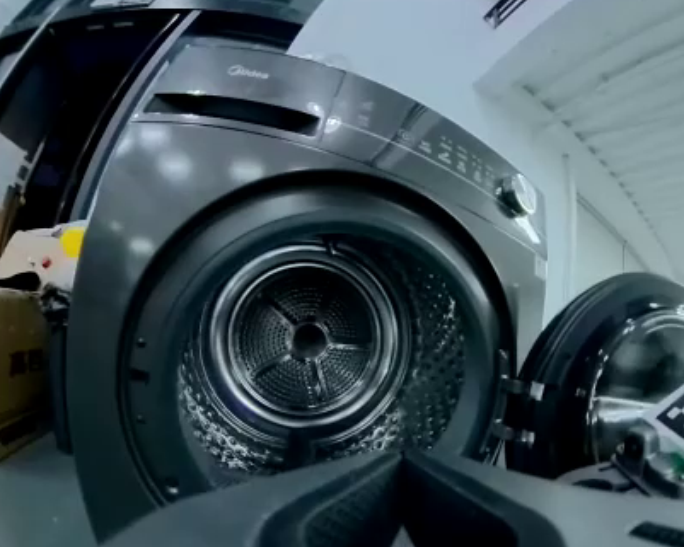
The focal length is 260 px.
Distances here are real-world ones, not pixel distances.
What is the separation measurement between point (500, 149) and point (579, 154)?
1.18 metres

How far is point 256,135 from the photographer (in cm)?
24.5

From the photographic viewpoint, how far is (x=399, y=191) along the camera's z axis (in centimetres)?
27.6

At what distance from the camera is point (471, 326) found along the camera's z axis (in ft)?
1.00

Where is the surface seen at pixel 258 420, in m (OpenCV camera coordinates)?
(-0.236, 0.375, 0.610)

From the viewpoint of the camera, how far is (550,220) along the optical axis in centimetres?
158.3

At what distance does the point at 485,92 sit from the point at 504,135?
37.3 centimetres

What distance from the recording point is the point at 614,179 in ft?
6.02

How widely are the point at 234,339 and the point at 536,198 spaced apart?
74.2 cm

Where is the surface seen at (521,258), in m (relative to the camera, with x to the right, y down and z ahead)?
(0.256, -0.032, 0.319)

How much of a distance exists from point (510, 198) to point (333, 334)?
558 mm

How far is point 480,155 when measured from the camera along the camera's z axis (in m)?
0.32

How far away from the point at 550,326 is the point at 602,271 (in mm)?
3005

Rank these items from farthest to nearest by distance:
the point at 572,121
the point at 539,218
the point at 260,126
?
the point at 572,121 → the point at 539,218 → the point at 260,126

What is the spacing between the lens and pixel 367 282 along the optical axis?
737 mm

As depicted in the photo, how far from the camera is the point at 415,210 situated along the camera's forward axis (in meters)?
0.29

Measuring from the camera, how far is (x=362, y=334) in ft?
2.42

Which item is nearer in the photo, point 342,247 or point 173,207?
point 173,207

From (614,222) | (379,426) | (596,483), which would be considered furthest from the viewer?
(614,222)

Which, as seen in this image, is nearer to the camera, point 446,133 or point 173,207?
point 173,207

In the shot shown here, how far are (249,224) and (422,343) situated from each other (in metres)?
0.54

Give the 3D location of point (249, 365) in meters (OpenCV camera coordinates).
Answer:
(-0.254, 0.237, 0.659)
